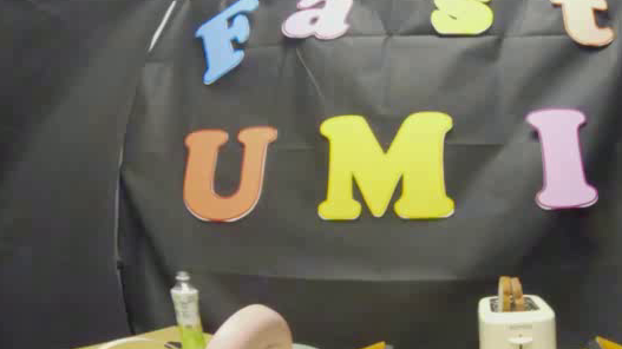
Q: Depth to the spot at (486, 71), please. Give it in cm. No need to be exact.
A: roughly 90 centimeters
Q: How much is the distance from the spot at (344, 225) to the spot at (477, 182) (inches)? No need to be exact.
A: roughly 14 inches
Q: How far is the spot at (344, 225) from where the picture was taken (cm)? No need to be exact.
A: roughly 93 centimeters
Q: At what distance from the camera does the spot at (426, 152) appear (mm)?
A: roughly 902 millimeters
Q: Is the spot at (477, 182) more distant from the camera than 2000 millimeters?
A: no
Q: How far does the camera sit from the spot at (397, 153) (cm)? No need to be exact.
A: roughly 92 centimeters
